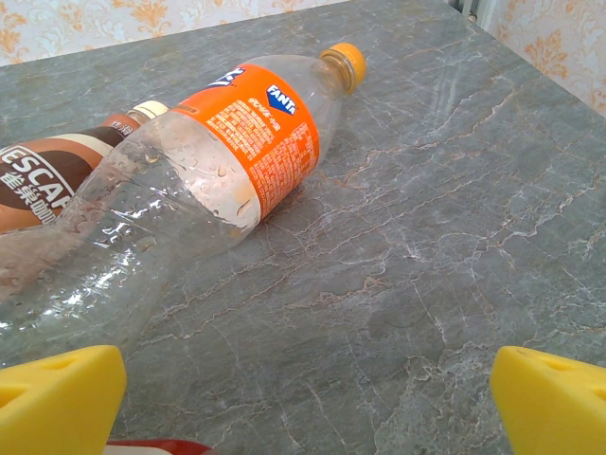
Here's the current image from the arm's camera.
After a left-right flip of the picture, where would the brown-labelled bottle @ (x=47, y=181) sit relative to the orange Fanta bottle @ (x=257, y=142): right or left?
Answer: right
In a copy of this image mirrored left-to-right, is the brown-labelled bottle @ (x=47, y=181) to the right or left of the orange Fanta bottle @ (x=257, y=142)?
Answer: right
